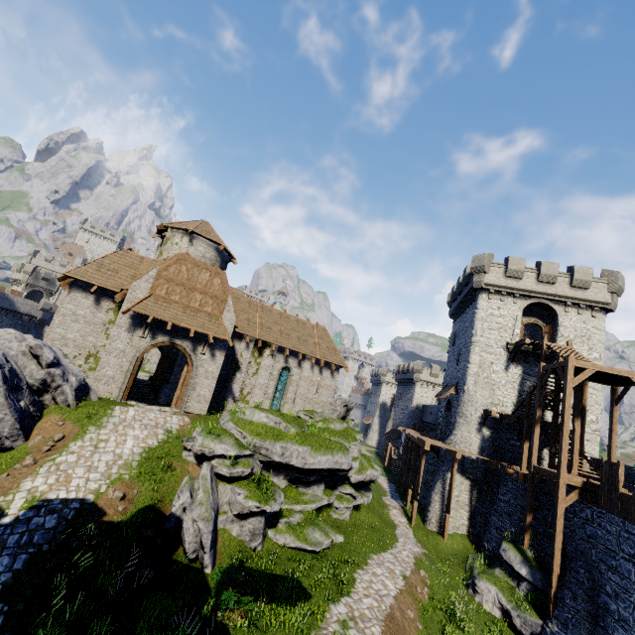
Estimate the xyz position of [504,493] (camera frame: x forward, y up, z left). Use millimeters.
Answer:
(20812, -11544, -12260)

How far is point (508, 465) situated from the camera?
2225 cm

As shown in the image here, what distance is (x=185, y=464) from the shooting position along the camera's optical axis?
45.6 ft

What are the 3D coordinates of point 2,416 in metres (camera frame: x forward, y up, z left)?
(12.38, -3.85, 12.28)

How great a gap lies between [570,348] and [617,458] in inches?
3215

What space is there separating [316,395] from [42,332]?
62509 millimetres

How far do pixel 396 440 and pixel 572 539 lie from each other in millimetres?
41330

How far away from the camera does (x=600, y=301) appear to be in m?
26.1

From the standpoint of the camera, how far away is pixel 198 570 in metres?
11.3

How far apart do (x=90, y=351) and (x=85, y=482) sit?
10731 millimetres

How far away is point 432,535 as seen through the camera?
22.4 metres

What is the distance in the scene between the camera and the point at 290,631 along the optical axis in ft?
31.9

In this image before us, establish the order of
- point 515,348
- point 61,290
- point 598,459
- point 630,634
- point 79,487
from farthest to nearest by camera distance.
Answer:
point 61,290 > point 515,348 > point 598,459 > point 630,634 > point 79,487

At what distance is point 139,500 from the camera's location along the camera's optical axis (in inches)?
448

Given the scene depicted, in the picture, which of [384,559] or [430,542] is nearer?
[384,559]

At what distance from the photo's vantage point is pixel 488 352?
2702 cm

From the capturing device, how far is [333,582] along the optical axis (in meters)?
12.8

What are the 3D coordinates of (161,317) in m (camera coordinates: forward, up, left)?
(18.09, 0.03, 8.91)

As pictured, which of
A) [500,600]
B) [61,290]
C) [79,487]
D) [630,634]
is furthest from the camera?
[61,290]

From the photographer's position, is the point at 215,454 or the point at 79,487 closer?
the point at 79,487

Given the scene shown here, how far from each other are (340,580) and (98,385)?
15.0 m

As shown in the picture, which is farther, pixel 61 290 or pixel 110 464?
pixel 61 290

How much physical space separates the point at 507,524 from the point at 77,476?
892 inches
